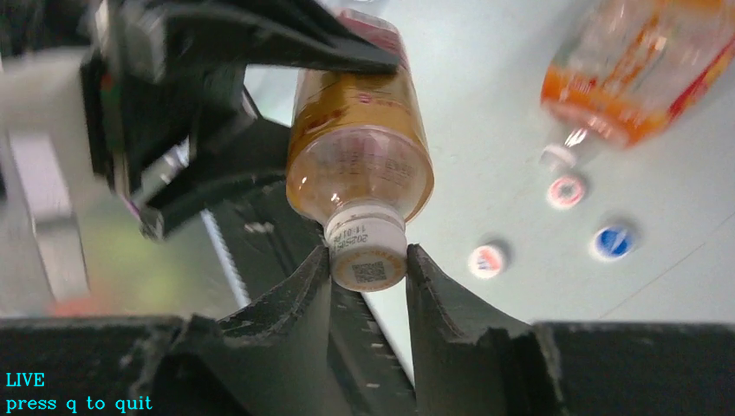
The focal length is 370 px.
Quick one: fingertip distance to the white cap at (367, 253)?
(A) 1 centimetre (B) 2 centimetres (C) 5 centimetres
(B) 2 centimetres
